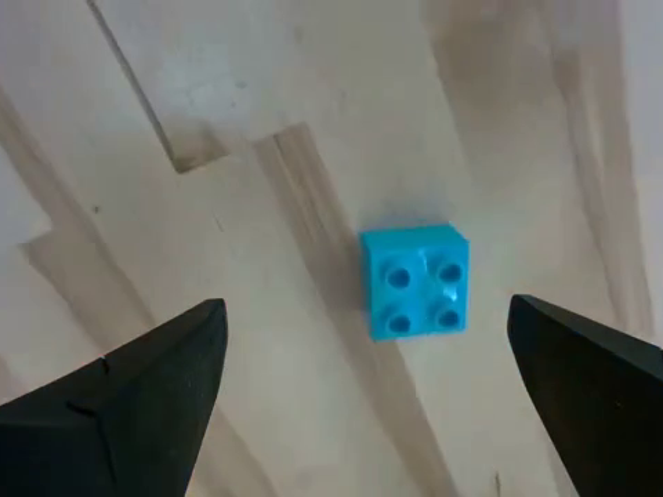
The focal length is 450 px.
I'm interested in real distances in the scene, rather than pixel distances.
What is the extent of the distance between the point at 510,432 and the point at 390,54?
16.1 centimetres

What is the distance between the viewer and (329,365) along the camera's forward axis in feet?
0.564

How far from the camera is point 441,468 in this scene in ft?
0.643

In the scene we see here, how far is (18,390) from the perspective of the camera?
6.41 inches

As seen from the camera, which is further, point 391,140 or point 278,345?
point 278,345

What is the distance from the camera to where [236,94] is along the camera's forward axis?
0.136 metres

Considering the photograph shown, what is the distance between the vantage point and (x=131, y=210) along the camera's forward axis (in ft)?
0.474

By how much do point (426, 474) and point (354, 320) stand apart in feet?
0.279

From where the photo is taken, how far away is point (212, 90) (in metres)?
0.135

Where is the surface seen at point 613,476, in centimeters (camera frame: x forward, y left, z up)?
(7.4, -4.7, -3.8)

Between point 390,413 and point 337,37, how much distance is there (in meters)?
0.140

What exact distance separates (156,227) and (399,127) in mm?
85

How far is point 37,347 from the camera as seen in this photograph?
0.158m

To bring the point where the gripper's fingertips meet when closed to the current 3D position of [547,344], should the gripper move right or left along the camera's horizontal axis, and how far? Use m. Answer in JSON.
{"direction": "right", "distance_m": 0.032}

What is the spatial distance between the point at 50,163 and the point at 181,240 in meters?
0.045

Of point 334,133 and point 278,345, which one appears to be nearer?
point 334,133

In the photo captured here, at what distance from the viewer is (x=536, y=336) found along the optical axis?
94 millimetres

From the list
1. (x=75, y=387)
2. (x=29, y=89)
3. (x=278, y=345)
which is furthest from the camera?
(x=278, y=345)

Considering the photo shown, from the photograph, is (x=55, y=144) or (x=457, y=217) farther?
(x=457, y=217)

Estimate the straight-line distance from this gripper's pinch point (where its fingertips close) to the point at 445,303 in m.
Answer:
0.041

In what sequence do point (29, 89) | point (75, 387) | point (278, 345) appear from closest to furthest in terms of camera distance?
point (75, 387)
point (29, 89)
point (278, 345)

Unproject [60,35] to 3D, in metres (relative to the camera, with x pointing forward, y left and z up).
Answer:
(0.126, 0.076, 0.060)

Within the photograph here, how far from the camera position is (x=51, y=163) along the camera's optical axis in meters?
0.137

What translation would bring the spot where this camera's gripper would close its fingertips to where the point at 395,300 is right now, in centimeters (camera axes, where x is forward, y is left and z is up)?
(3.3, -0.9, 0.2)

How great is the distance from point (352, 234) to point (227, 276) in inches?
1.80

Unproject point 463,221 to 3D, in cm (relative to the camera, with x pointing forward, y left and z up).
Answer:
(15.7, -4.6, 0.9)

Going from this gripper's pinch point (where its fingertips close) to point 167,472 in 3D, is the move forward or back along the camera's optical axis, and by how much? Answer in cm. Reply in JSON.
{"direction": "back", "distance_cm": 3.2}
